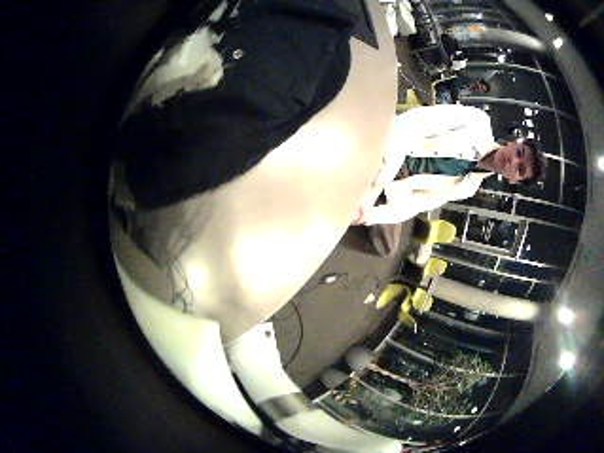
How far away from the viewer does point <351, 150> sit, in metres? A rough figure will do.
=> Approximately 0.17m.
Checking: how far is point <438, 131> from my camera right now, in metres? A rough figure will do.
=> Depth: 0.27m.
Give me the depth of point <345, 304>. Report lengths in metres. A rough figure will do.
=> Close to 1.59m.
